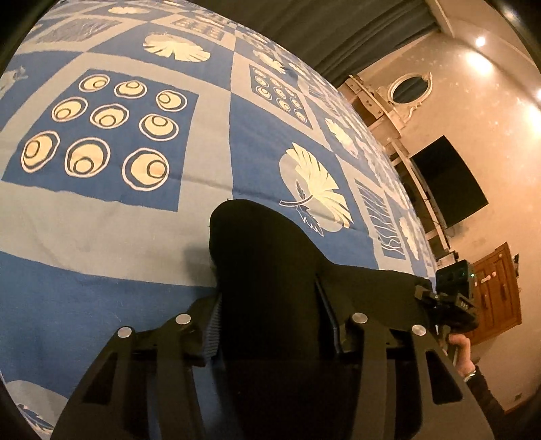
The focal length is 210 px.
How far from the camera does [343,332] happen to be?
6.8 cm

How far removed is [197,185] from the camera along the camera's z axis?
0.459 ft

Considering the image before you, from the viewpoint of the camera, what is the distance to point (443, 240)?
4.081ft

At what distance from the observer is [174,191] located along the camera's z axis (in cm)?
12.6

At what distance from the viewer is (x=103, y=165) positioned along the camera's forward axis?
0.320ft

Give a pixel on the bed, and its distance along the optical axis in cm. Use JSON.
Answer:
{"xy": [101, 220], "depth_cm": 8.7}

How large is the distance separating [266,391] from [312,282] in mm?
58

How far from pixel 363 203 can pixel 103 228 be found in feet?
1.222

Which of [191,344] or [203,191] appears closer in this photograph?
[191,344]

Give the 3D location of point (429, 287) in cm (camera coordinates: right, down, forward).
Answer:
(22.2, 8.3, 21.9)

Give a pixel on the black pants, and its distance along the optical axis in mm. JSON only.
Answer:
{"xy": [271, 271], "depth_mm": 94}

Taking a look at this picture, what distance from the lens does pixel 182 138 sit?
15.0 cm

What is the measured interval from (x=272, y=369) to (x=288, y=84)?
0.568 m

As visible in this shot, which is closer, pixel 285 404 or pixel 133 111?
pixel 285 404

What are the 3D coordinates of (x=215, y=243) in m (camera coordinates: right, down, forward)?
(-0.030, 0.009, 0.110)

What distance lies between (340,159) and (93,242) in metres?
0.408

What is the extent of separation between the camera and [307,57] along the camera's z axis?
2.056 meters

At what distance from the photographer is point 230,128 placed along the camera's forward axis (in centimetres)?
19.6

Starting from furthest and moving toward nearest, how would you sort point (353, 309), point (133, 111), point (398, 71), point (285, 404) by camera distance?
point (398, 71)
point (133, 111)
point (353, 309)
point (285, 404)
